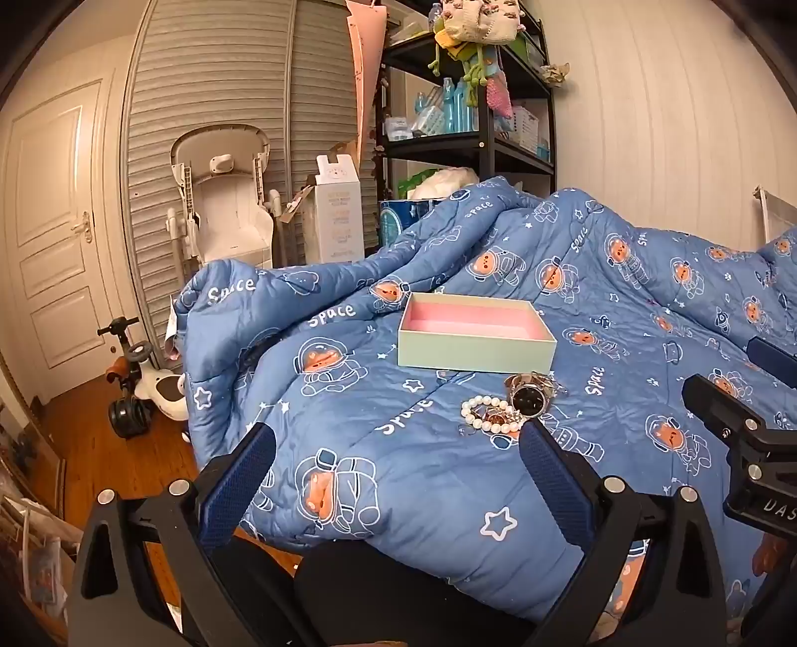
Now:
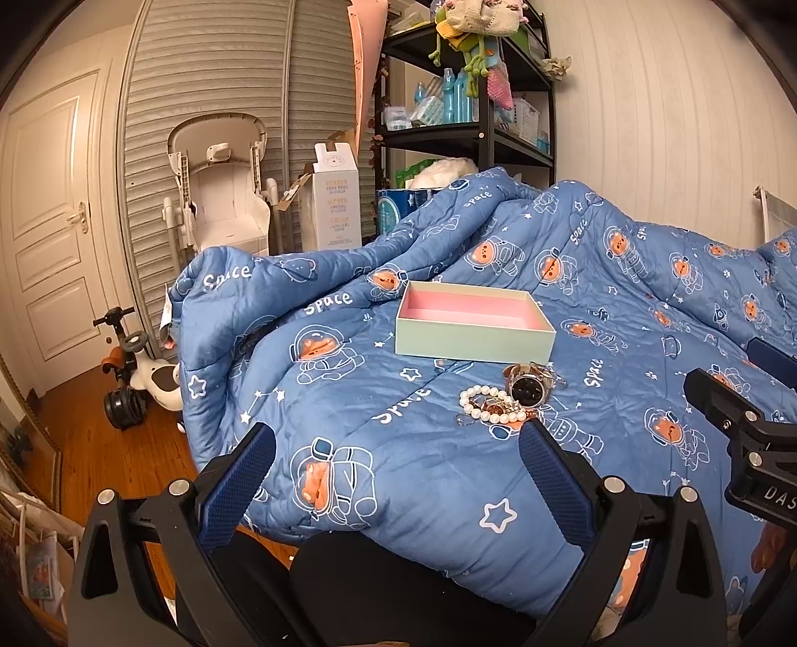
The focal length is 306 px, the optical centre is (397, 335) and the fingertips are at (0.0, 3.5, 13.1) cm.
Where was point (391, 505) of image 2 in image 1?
[394, 514]
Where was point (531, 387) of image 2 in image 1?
[532, 397]
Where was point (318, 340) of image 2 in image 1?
[321, 352]
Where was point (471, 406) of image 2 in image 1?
[472, 416]
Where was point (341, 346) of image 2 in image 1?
[344, 358]
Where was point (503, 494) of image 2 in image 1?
[504, 502]
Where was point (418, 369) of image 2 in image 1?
[421, 380]
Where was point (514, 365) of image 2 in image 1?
[515, 374]
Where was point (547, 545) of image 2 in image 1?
[547, 553]
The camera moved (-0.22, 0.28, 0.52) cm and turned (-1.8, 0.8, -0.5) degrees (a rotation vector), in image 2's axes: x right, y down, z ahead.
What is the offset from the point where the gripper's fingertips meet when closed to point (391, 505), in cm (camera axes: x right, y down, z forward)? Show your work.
Match in image 1: (394, 514)
Lens distortion: too large to triangulate
Depth: about 19.9 cm
Right of the camera: about -0.4 cm
Down from the camera: about 12.5 cm
Offset = (right, down, depth) - fingertips = (-0.4, 12.5, 19.9) - (0.0, 3.5, 13.1) = (-0.4, 9.0, 6.8) cm
Would the fingertips close on that exact spot? no
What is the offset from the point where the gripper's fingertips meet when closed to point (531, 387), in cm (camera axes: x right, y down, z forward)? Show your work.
Match in image 1: (532, 397)
Lens distortion: small
With the camera's turn undone = (532, 397) rotated by (1.8, -0.8, 0.5) degrees = (526, 388)
Disparity in x = 526 - 531 = -5 px, too small to triangulate
Depth: about 29.7 cm
Right of the camera: about 14.1 cm
Down from the camera: about 5.5 cm
Offset = (right, down, depth) - fingertips = (14.1, 5.5, 29.7) - (0.0, 3.5, 13.1) = (14.1, 2.0, 16.6) cm
Would the fingertips close on that exact spot? no
